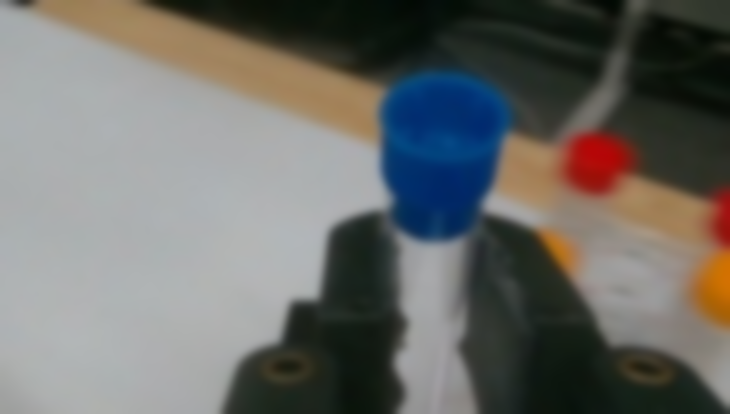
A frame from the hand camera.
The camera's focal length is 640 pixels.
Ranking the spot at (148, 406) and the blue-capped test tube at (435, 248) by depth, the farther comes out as the spot at (148, 406).
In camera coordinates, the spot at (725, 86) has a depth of 180.0cm.
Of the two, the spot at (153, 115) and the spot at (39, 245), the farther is the spot at (153, 115).
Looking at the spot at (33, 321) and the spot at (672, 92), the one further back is the spot at (672, 92).
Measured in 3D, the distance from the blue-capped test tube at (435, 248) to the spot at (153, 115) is 39.0cm.
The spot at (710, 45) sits 193.5cm from the camera.
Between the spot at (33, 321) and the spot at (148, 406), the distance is 7.8cm.
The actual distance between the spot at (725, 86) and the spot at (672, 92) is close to 17.5cm.
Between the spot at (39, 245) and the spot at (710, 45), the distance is 207.2cm.
